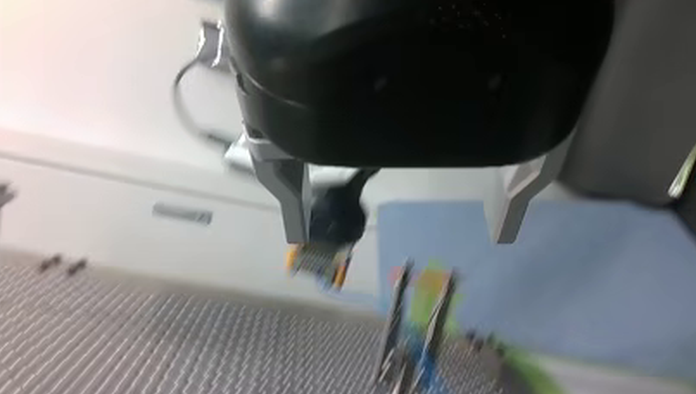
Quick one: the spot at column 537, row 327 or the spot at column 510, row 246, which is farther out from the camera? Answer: spot at column 510, row 246
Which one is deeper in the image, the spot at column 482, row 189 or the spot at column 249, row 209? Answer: spot at column 482, row 189
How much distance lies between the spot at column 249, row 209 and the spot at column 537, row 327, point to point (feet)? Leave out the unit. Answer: 2.0
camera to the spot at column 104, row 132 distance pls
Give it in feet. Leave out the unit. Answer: 4.3
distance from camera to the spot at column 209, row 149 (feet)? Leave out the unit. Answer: 4.3
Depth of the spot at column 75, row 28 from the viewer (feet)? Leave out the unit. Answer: 4.1
